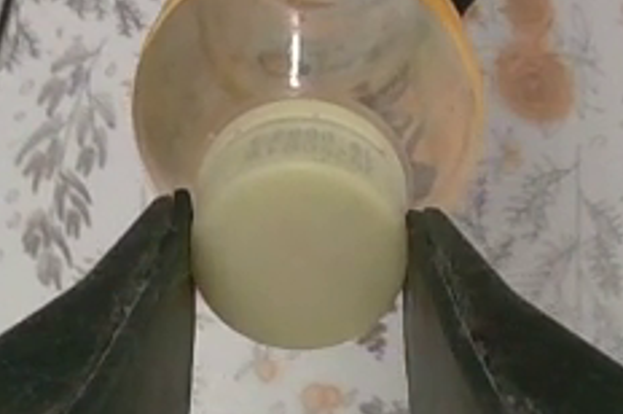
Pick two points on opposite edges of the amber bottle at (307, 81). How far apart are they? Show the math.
Physical span ≈ 6.0 cm
Edge pixels: (162, 5), (471, 167)
Apparent span = √((471 − 162)² + (167 − 5)²) = 349 px
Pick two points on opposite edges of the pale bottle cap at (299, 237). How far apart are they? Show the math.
Physical span ≈ 3.4 cm
Edge pixels: (299, 100), (299, 348)
Apparent span = 348 − 100 = 248 px
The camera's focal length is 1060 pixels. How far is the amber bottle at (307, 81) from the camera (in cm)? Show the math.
Distance from the camera = focal length × physical span / apparent span = 1060 × 6.0 / 349 = 18.2 cm
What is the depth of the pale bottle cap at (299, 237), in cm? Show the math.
Distance from the camera = focal length × physical span / apparent span = 1060 × 3.4 / 248 = 14.5 cm
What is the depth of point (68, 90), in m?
0.459
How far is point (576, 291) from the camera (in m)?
0.506
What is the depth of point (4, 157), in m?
0.441
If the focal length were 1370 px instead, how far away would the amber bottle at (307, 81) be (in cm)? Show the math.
Distance from the camera = focal length × physical span / apparent span = 1370 × 6.0 / 349 = 23.6 cm
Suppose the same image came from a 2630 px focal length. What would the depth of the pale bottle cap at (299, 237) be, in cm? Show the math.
Distance from the camera = focal length × physical span / apparent span = 2630 × 3.4 / 248 = 36.1 cm
